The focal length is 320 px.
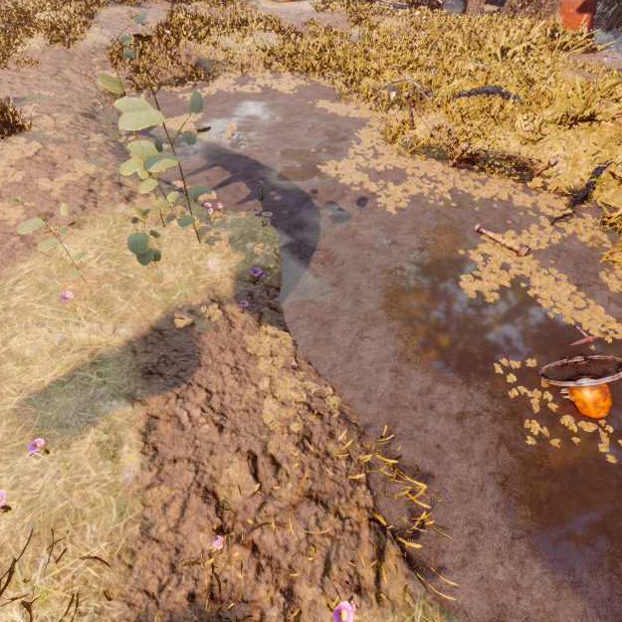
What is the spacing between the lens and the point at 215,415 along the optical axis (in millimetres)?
4178

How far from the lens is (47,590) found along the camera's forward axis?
2.87 metres

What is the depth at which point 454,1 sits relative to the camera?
19.6 meters

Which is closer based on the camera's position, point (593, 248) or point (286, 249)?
point (286, 249)

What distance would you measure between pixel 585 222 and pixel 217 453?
9182 mm

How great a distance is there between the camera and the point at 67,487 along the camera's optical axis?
3328 millimetres

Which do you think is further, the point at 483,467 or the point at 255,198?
the point at 255,198

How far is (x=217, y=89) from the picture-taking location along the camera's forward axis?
1112 centimetres

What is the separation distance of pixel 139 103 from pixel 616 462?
7.96 metres

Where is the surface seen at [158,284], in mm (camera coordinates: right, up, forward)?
(-2608, 459, 5448)

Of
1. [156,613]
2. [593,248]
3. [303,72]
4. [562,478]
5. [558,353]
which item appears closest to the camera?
[156,613]

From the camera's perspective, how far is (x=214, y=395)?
4359 millimetres

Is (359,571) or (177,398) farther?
(177,398)

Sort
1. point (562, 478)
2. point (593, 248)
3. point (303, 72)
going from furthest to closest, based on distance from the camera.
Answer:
point (303, 72), point (593, 248), point (562, 478)

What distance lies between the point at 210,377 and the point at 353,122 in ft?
30.3

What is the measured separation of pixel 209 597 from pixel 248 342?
9.66ft

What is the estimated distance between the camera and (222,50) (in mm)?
12252

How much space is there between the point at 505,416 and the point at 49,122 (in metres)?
11.8

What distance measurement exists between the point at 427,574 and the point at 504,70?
1469 centimetres

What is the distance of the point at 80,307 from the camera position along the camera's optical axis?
15.7 feet

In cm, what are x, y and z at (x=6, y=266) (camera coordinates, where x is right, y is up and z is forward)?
(-491, 72, 513)

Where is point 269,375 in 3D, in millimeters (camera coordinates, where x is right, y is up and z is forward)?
(-612, -944, 4636)

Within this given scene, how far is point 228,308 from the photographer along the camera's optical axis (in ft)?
17.5
